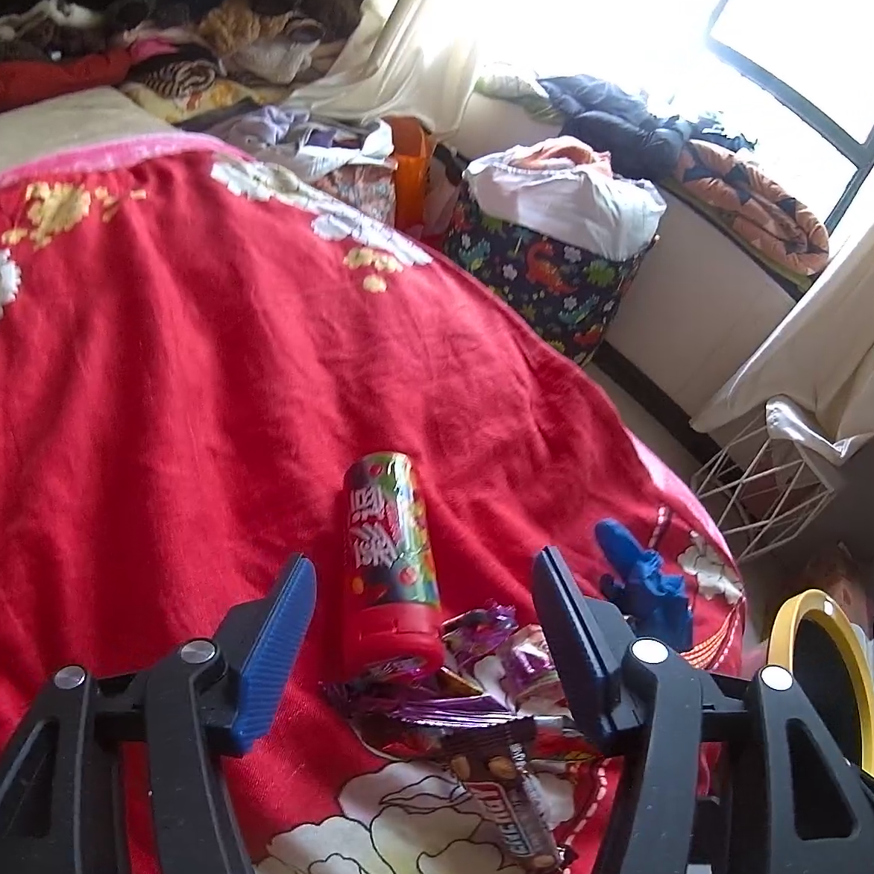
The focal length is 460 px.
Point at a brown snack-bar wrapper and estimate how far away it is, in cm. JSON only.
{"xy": [486, 761], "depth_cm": 12.2}
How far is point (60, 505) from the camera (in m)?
0.131
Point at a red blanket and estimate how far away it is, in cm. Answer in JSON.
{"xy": [109, 390], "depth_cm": 17.2}
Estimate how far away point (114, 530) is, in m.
0.134
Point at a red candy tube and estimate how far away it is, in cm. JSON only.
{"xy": [391, 596], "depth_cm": 14.6}
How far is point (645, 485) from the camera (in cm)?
28.2
